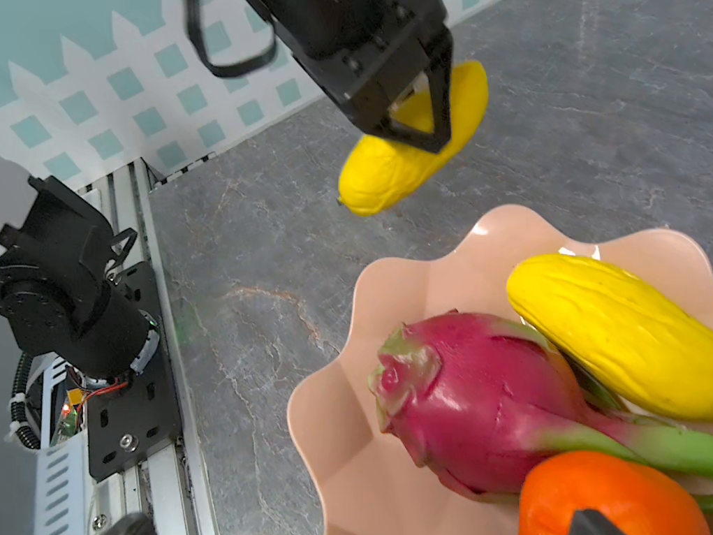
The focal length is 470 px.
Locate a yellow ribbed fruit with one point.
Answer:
(633, 341)

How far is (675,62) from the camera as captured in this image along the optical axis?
1.486ft

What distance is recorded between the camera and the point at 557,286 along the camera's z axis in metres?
0.26

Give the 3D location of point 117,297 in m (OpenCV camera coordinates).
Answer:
(-0.188, 0.023, 0.373)

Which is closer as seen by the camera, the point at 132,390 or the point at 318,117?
the point at 132,390

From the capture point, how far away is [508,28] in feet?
1.89

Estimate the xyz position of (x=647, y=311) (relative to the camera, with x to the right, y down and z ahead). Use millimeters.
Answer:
(144, 21, 230)

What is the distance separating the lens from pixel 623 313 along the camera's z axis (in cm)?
23.3

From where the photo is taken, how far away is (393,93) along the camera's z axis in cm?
24.7

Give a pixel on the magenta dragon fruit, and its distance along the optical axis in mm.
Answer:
(481, 399), 215 mm

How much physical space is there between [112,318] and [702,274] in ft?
1.29

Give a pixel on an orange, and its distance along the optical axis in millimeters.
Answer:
(657, 506), 164 millimeters

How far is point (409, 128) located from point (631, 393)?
0.592ft

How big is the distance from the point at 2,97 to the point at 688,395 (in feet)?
2.23

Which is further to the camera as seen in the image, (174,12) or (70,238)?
(174,12)

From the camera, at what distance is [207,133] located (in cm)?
65.3

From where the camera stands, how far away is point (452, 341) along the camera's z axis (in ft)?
0.76

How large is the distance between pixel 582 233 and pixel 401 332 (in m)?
0.20

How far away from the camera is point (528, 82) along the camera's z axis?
1.635 ft

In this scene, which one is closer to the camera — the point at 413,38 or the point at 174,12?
the point at 413,38
